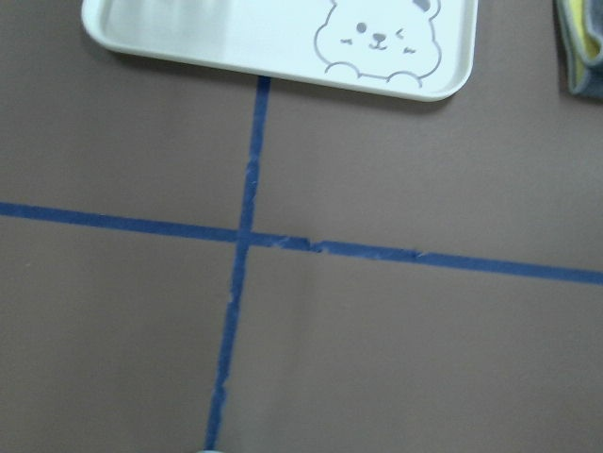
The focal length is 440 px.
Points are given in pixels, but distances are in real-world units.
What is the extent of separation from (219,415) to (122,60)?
276 millimetres

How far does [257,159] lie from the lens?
333mm

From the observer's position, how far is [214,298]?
0.31 meters

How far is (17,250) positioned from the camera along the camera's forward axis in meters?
0.31

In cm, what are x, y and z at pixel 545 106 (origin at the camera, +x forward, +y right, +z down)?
(35.1, 19.6, -9.6)

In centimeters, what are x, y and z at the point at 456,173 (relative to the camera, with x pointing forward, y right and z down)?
(33.7, 11.9, -4.0)

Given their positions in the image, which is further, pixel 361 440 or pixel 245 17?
pixel 245 17

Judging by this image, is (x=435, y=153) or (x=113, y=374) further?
(x=435, y=153)

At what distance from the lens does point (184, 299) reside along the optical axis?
0.31m

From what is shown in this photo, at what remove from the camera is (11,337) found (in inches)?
11.93

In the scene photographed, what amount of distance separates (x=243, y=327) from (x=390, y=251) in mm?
121

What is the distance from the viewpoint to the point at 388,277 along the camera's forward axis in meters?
0.32

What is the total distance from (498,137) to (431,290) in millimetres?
134

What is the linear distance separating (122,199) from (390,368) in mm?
230

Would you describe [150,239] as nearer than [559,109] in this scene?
Yes

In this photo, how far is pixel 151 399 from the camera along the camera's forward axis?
300mm

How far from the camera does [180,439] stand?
0.972ft

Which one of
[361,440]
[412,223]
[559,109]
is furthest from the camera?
[559,109]

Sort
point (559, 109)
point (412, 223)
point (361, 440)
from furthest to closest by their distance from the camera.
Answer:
point (559, 109) → point (412, 223) → point (361, 440)

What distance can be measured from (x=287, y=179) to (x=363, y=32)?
0.452ft

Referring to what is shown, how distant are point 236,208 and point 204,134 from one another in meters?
0.06

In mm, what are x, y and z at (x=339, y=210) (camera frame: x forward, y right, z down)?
(328, 28, -11)

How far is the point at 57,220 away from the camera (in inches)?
12.53
